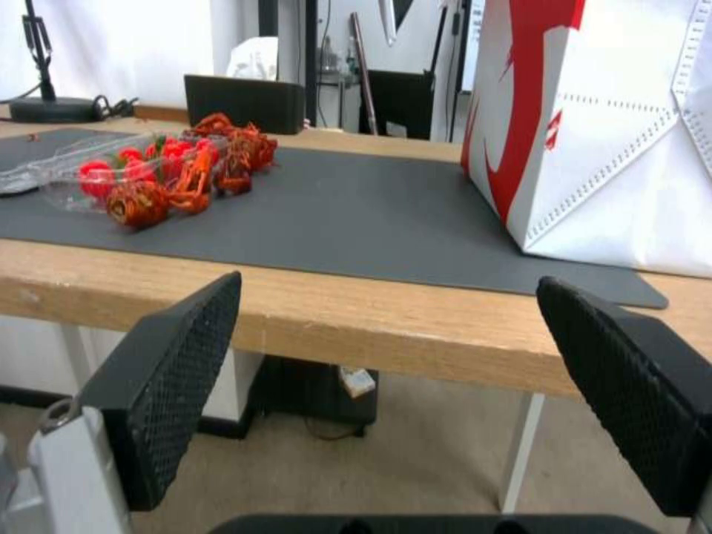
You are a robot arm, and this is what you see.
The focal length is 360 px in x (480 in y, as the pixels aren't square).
The estimated depth of the surface at (305, 334) from the camera is twenty-one centimetres.
From the look of it, the surface at (367, 459) is one hundred fifteen centimetres from the camera.
Of the surface at (254, 87) and the surface at (364, 174), the camera is farther from the surface at (254, 87).
Between the surface at (339, 122) and the surface at (437, 115), the nearer to the camera turns out to be the surface at (339, 122).
The depth of the surface at (589, 119) is twenty-seven centimetres.
distance from the surface at (367, 459) to the surface at (254, 87) is roughly eighty-seven centimetres
The estimated distance from the surface at (437, 115) to the surface at (339, 122) is one hundred nine centimetres.
